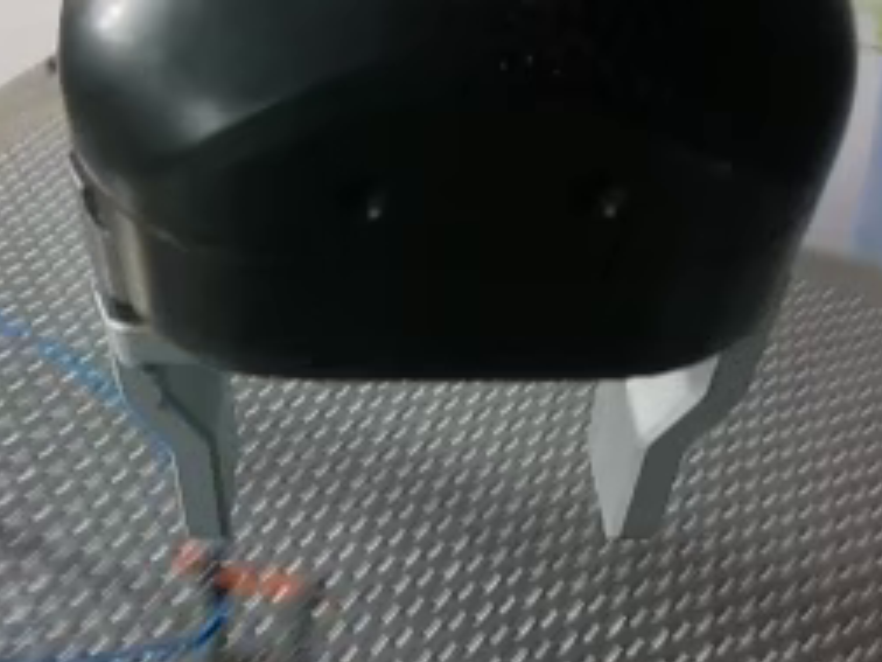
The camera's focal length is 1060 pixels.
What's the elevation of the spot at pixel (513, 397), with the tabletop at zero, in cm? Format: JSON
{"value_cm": 0.0}
